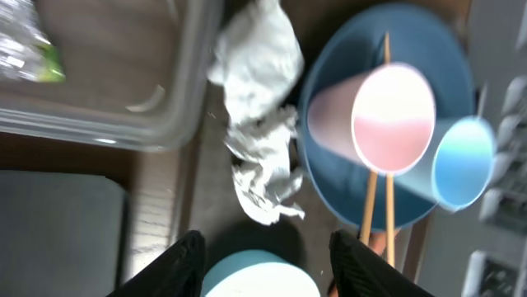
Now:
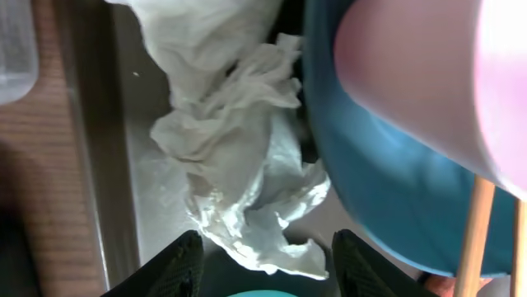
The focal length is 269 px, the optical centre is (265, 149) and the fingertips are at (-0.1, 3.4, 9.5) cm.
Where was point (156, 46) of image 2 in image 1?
[230, 104]
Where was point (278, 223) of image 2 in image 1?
[276, 198]
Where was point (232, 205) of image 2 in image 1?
[260, 179]
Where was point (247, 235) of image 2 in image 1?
[265, 196]
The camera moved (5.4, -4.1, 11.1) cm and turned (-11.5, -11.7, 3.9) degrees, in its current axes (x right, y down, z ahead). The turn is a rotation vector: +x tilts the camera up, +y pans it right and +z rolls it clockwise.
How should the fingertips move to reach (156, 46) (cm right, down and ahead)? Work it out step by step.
Match in image 1: (230, 104)
Lens distortion: small
Without the rotation = (230, 104) rotated by (11.5, 11.7, -3.9) degrees = (280, 47)
Parallax in x = 280 - 156 = 124 px
Pixels from centre = 280 - 265 = 15 px
Depth = (focal length × move right - pixels from centre × move ahead) / parallax = (269 × 5.4 - 15 × 11.1) / 124 = (1452.6 - 166.5) / 124 = 1286.1 / 124 = 10.4 cm
Right of the camera = (x - centre x) × depth / focal length = (156 - 265) × 10.4 / 269 = -4.2 cm
Down from the camera = (y - centre y) × depth / focal length = (46 - 149) × 10.4 / 269 = -4.0 cm
Offset = (right, down, depth) - fingertips = (-4.2, -4.0, 10.4) - (-0.1, 3.4, 9.5) = (-4.1, -7.4, 0.9) cm
If I closed now, would that point be between the fingertips? no
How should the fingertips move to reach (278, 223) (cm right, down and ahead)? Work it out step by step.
Match in image 1: (276, 198)
Lens distortion: small
Without the rotation = (276, 198) rotated by (11.5, 11.7, -3.9) degrees = (333, 141)
Parallax in y = 141 - 223 = -82 px
Pixels from centre = 141 - 149 = -8 px
Depth = (focal length × move down - pixels from centre × move ahead) / parallax = (269 × (-4.1) - (-8) × 11.1) / (-82) = (-1102.9 - (-88.8)) / (-82) = -1014.1 / (-82) = 12.4 cm
Right of the camera = (x - centre x) × depth / focal length = (278 - 265) × 12.4 / 269 = 0.6 cm
Down from the camera = (y - centre y) × depth / focal length = (223 - 149) × 12.4 / 269 = 3.4 cm
Offset = (right, down, depth) - fingertips = (0.6, 3.4, 12.4) - (-0.1, 3.4, 9.5) = (0.7, 0.0, 2.9) cm
If I closed now, would that point be between the fingertips? no
